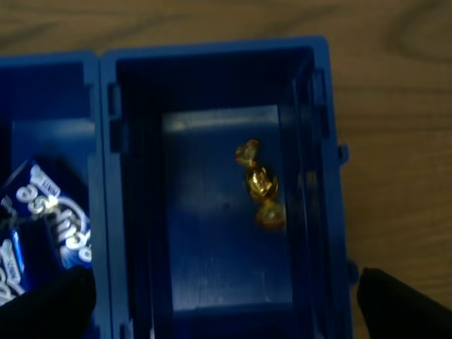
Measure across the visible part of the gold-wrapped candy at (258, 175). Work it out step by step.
Real size ≈ 6.1 cm
Endpoints: (247, 142), (276, 227)
Apparent size = sqrt((276 - 247)^2 + (227 - 142)^2) = 90 px
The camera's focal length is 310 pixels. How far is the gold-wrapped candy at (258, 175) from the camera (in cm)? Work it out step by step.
Depth = focal length * real size / apparent size = 310 * 6.1 / 90 = 21.0 cm
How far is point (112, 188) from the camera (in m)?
0.130
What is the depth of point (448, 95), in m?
0.226
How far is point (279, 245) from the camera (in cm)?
21.1
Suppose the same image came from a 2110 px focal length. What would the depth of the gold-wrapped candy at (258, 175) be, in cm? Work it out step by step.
Depth = focal length * real size / apparent size = 2110 * 6.1 / 90 = 143.0 cm
